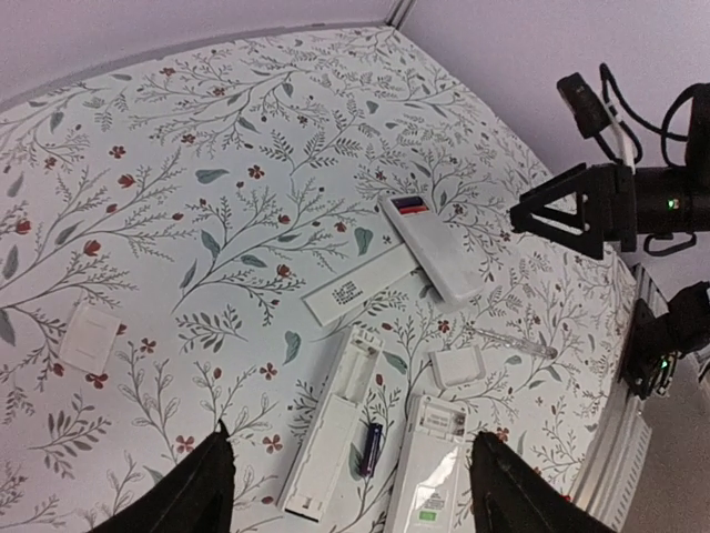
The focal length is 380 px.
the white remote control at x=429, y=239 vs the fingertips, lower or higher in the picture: higher
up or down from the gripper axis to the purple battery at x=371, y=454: down
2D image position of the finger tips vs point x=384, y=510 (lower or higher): higher
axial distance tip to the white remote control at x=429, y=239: 281 mm
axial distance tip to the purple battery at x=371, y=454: 110 mm
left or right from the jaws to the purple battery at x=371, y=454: right
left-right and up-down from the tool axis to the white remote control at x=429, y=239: right by 76 mm, then down by 52 mm
